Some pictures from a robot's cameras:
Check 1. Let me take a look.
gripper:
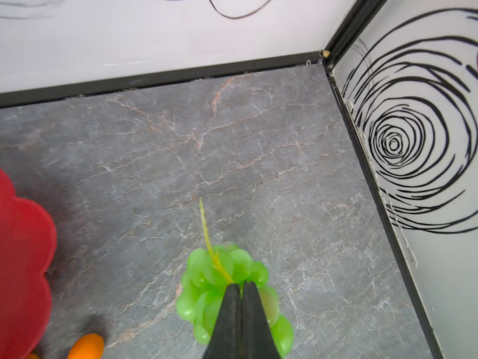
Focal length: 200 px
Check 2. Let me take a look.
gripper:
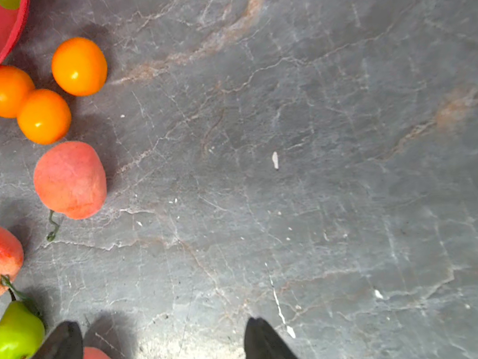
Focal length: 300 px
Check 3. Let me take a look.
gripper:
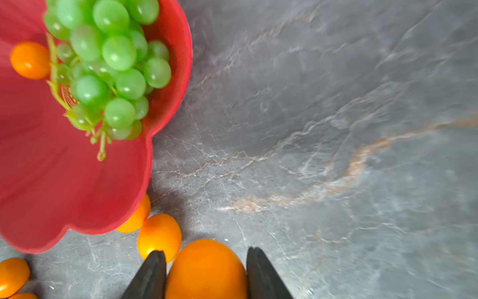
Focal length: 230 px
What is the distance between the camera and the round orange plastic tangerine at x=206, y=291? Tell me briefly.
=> Approximately 8.1 cm.
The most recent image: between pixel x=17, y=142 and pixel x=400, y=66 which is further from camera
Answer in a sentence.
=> The farther one is pixel x=17, y=142.
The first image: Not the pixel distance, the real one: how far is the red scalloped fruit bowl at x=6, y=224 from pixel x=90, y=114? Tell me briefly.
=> roughly 16.7 cm
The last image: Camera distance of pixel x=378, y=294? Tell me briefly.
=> Somewhere near 16.1 cm.
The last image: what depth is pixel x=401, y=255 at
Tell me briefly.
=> Looks like 15.8 cm.
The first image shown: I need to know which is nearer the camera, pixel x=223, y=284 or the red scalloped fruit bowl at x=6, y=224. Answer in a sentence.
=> That would be pixel x=223, y=284.
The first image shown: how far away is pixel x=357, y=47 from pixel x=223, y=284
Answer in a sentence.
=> They're about 46.4 cm apart.
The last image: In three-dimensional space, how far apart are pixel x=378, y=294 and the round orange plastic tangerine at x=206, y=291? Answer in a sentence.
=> It's about 13.0 cm.
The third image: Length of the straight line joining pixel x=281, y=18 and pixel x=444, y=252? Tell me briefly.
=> Roughly 16.7 cm in a straight line.
